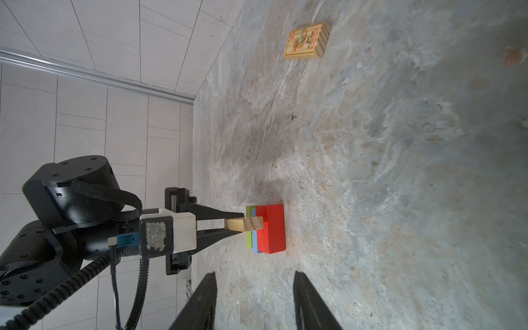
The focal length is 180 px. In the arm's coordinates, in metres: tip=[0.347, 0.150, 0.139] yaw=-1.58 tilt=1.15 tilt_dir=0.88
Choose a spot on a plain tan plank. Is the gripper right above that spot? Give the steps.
Plain tan plank: pixel (245, 223)
Going straight down, the gripper lands at: (379, 252)
Gap right in the picture ≈ -0.123 m
Gap up in the picture ≈ 0.017 m
Picture right, in the arm's axes = (cos(yaw), sin(yaw)) = (cos(-1.58), sin(-1.58)) = (-0.009, -1.000)
Picture up, in the arm's axes = (-sin(yaw), cos(yaw)) = (1.000, -0.009)
Move = gap right × picture right + gap up × picture up = -0.123 × (-0.009, -1.000) + 0.017 × (1.000, -0.009) = (0.018, 0.123) m
Target = tip + move = (0.347, 0.150) + (0.018, 0.123) = (0.365, 0.273) m
Length of the move = √(0.018² + 0.123²) = 0.124 m
Lined up (within 0.02 m)? 0.124 ≥ 0.02, so no
